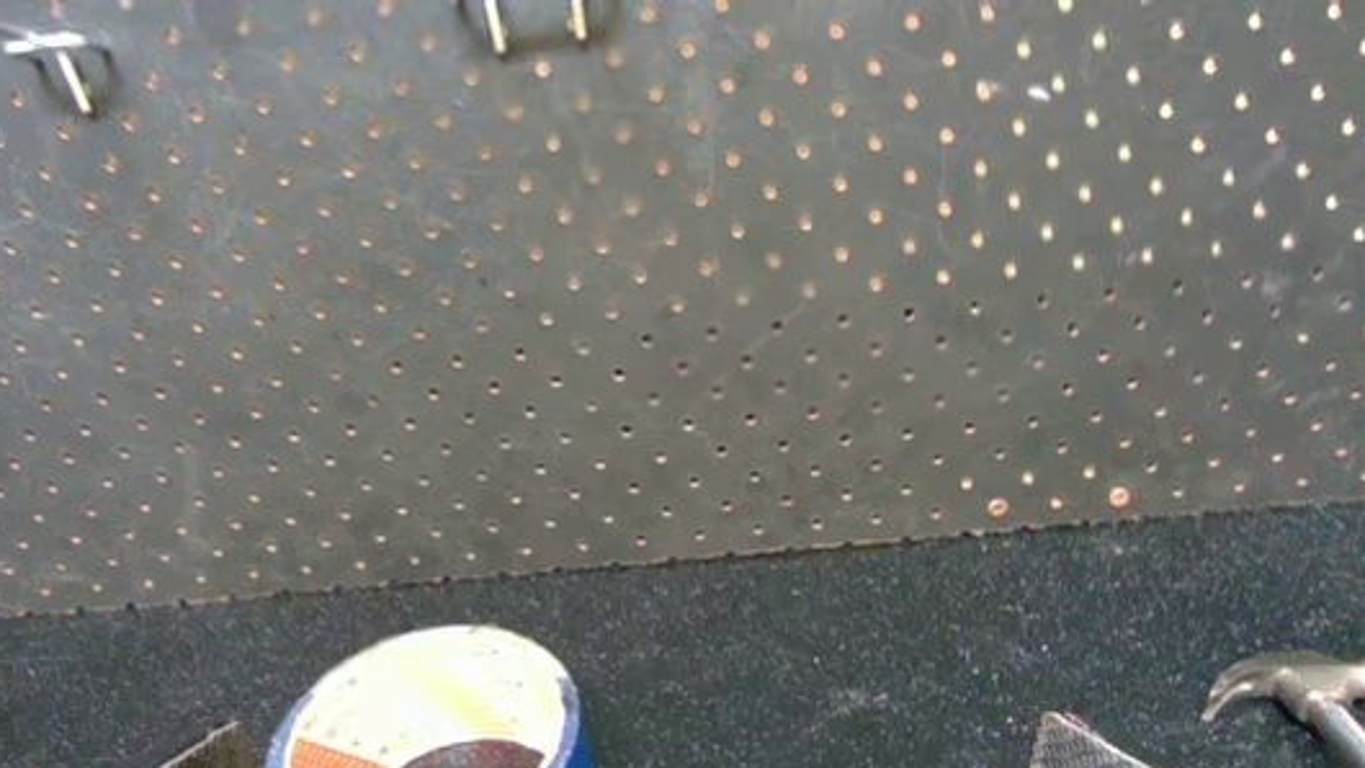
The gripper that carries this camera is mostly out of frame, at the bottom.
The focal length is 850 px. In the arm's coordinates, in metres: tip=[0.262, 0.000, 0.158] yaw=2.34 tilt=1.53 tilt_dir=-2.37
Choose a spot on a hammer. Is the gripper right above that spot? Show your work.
Hammer: at (1296, 679)
Going straight down, the gripper lands: below the picture
Offset right in the picture ≈ 0.190 m
Offset up in the picture ≈ 0.129 m
Picture right, in the arm's axes = (cos(yaw), sin(yaw)) = (cos(2.34), sin(2.34)) = (-0.696, 0.718)
Picture up, in the arm's axes = (-sin(yaw), cos(yaw)) = (-0.718, -0.696)
Move = offset right × picture right + offset up × picture up = 0.190 × (-0.696, 0.718) + 0.129 × (-0.718, -0.696) = (-0.225, 0.047) m
Target = tip + move = (0.262, 0.000) + (-0.225, 0.047) = (0.037, 0.047) m
Length of the move = √((-0.225)² + 0.047²) = 0.230 m
Lined up (within 0.02 m)? 0.230 ≥ 0.02, so no
